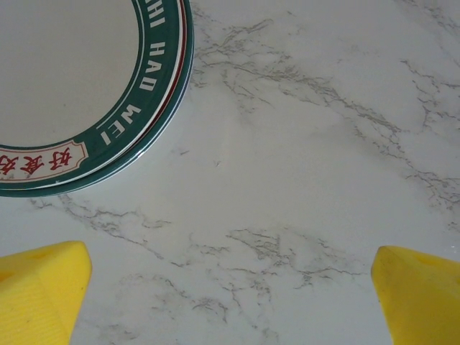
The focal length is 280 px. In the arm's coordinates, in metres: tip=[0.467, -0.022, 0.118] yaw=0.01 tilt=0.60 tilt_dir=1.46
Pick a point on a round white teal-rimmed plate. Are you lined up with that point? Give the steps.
Round white teal-rimmed plate: at (72, 94)
Going straight down, the gripper lands at: (221, 224)
Error right in the image: about -0.094 m
Error up in the image: about 0.083 m
Image right, in the arm's axes = (cos(yaw), sin(yaw)) = (cos(0.01), sin(0.01)) = (1.000, 0.010)
Image up, in the arm's axes = (-sin(yaw), cos(yaw)) = (-0.010, 1.000)
Move = error right * image right + error up * image up = -0.094 * (1.000, 0.010) + 0.083 * (-0.010, 1.000) = (-0.095, 0.082) m
New position = tip + move = (0.467, -0.022) + (-0.095, 0.082) = (0.372, 0.060) m
Distance to move = sqrt((-0.095)^2 + 0.082^2) = 0.125 m
Lined up (within 0.02 m)? 0.125 >= 0.02, so no
